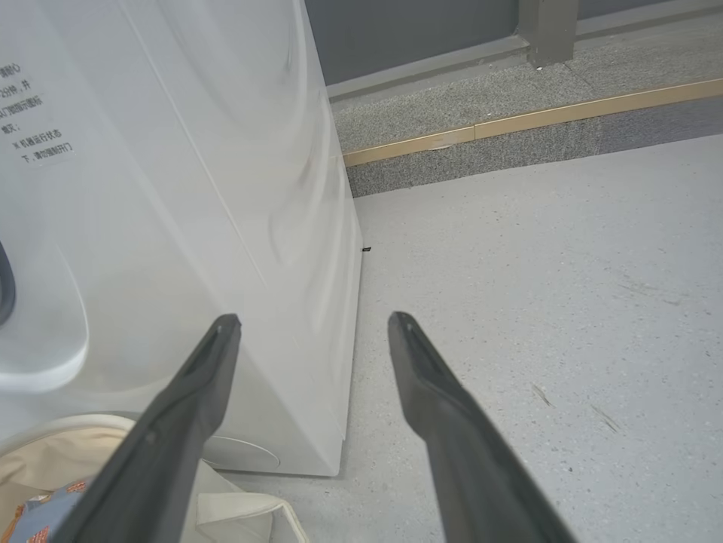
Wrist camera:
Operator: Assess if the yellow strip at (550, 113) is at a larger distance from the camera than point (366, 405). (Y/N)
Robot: Y
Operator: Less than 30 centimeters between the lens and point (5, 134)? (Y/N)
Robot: Y
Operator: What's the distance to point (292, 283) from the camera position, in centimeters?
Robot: Around 33.1 centimeters.
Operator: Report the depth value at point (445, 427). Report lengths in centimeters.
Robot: Depth: 7.5 centimeters.
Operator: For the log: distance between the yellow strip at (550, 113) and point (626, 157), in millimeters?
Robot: I get 185 millimeters.
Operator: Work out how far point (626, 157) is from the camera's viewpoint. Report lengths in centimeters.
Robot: Looks like 80.1 centimeters.
